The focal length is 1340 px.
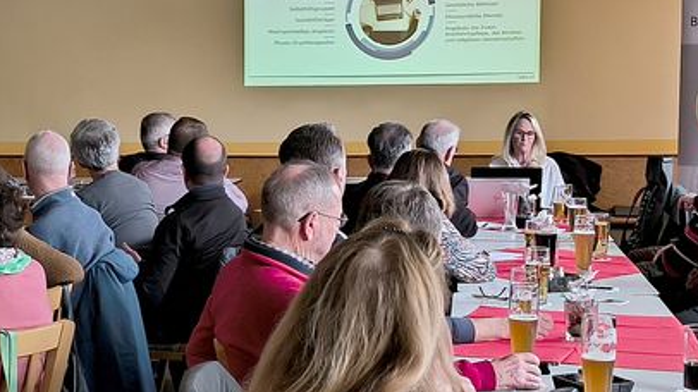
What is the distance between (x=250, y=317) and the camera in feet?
10.9

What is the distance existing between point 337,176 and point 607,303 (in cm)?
120

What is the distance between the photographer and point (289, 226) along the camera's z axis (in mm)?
3451

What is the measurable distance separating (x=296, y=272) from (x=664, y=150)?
7586mm

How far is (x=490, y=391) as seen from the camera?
10.2ft

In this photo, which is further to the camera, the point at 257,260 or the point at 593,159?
the point at 593,159

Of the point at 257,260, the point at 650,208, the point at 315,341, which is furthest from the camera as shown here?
the point at 650,208

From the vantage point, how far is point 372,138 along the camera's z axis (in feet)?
21.2

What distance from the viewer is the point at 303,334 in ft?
6.25

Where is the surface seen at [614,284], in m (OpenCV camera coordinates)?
(0.99, 0.33, 5.10)

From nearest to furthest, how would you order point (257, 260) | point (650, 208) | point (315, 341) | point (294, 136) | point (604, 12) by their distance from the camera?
1. point (315, 341)
2. point (257, 260)
3. point (294, 136)
4. point (650, 208)
5. point (604, 12)

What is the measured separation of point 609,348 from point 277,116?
7.96 metres

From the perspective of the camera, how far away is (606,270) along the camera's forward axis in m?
5.51

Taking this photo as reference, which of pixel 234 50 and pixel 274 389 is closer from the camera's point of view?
pixel 274 389

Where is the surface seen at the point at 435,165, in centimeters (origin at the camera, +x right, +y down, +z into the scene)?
(32, -11, 507)

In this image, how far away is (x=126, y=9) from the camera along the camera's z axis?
10680 millimetres

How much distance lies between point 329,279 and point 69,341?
1.93m

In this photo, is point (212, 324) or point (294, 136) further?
point (294, 136)

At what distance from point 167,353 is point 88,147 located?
101 cm

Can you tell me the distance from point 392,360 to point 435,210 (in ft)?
7.31

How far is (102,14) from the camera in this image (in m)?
10.7

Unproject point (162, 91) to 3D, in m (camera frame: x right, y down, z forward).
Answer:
(-1.50, -0.83, 10.74)

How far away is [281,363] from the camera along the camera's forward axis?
1904mm
